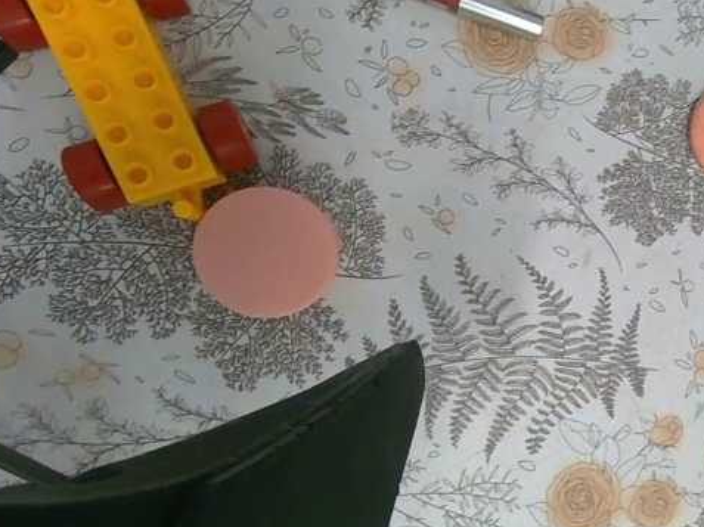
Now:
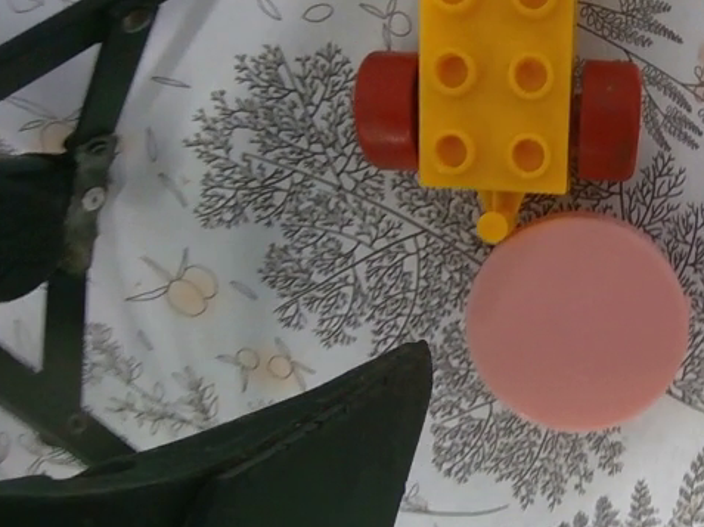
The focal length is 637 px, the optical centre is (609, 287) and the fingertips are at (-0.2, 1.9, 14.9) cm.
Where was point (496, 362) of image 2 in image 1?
[229, 291]
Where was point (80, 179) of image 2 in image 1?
out of view
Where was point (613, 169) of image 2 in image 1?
[242, 156]
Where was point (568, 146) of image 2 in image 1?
[206, 150]
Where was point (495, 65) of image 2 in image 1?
[140, 123]
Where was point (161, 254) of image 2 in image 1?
out of view
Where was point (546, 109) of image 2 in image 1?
[181, 134]
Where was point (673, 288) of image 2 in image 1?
[321, 214]
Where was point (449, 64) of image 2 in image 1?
[113, 131]
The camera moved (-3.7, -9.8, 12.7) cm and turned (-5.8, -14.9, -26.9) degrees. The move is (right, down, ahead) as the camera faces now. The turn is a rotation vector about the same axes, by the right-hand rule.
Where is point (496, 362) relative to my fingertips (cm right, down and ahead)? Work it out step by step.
In image 1: (229, 291)
Lens distortion: small
Without the rotation = (229, 291) rotated by (5.8, 14.9, 26.9) degrees = (467, 110)
Parallax in y = 110 - 362 = -252 px
Pixels from centre = 110 - 287 = -177 px
Depth = (focal length * move down - pixels from centre * move ahead) / parallax = (637 * (-9.8) - (-177) * 12.7) / (-252) = (-6242.6 - (-2247.9)) / (-252) = -3994.7 / (-252) = 15.9 cm
Right of the camera = (x - centre x) * depth / focal length = (496 - 609) * 15.9 / 637 = -2.8 cm
Down from the camera = (y - centre y) * depth / focal length = (362 - 287) * 15.9 / 637 = 1.9 cm
From the fingertips = (right, down, depth) - fingertips = (-2.8, 1.9, 15.9) - (-0.2, 1.9, 14.9) = (-2.6, 0.0, 1.0) cm
Between the fingers? maybe
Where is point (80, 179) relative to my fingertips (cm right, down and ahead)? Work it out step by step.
In image 1: out of view, so can't triangulate
Depth: about 14.5 cm
Right of the camera: about -12.2 cm
Down from the camera: about -2.5 cm
From the fingertips = (right, down, depth) - fingertips = (-12.2, -2.5, 14.5) - (-0.2, 1.9, 14.9) = (-12.0, -4.4, -0.4) cm
Between the fingers? no
